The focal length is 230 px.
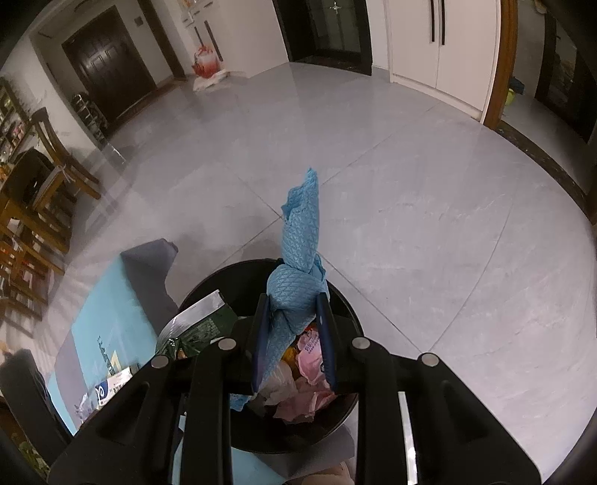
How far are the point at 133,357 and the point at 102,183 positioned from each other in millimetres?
1884

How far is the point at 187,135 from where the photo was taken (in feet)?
4.183

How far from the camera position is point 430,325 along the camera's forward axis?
1.628ft

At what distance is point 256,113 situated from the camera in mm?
1198

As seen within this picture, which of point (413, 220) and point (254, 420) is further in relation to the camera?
point (413, 220)

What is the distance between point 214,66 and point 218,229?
2.065 m

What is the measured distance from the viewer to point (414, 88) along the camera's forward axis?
1069 mm

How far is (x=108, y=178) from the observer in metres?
1.368

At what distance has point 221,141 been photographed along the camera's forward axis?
110.9cm

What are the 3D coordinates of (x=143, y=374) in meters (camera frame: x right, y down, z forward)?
(-0.055, 0.047, 0.059)

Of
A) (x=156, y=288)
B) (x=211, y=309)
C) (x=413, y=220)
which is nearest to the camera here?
(x=211, y=309)

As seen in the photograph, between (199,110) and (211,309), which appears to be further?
(199,110)

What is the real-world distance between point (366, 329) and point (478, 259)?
1.364 ft

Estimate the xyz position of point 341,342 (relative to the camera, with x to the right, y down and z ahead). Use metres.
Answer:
(0.018, 0.039, 0.083)

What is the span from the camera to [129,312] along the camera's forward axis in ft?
1.013

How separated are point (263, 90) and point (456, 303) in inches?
66.17

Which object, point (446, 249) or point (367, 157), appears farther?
point (367, 157)

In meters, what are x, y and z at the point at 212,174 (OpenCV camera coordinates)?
(-0.379, -0.310, 0.967)

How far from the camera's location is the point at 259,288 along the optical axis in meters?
0.305

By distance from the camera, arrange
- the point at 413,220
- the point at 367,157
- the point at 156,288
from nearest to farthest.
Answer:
1. the point at 156,288
2. the point at 413,220
3. the point at 367,157

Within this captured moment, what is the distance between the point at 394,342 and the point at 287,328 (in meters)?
0.495

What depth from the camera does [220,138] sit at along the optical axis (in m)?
1.126

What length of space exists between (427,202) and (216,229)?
0.739 m
